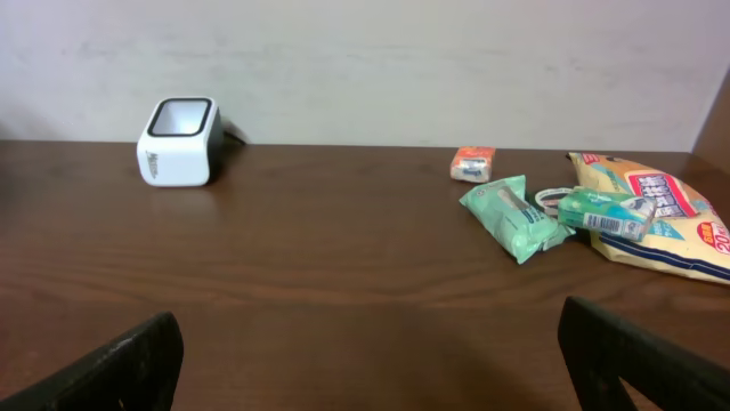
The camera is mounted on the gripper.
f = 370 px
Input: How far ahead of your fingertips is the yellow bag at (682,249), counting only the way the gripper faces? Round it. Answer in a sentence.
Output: I'd say 23 cm.
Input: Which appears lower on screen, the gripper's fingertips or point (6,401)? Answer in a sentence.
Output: In the image, point (6,401) appears lower than the gripper's fingertips.
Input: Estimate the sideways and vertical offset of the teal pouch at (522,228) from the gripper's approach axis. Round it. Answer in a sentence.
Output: Move 16 cm to the right and 10 cm down.
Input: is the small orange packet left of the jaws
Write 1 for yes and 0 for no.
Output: 0
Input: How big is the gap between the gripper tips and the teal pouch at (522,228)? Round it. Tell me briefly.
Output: Around 31 cm, I'd say.
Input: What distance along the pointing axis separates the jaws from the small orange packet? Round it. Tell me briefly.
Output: Around 41 cm to go.
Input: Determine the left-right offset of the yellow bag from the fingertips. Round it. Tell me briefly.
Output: 30 cm to the right, more or less.
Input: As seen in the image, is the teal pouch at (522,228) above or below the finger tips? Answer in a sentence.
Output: In the image, the teal pouch at (522,228) is above the finger tips.
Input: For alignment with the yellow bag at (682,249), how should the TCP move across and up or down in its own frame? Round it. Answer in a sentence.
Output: The sideways and vertical offset from the gripper's axis to the yellow bag at (682,249) is 30 cm to the right and 11 cm down.
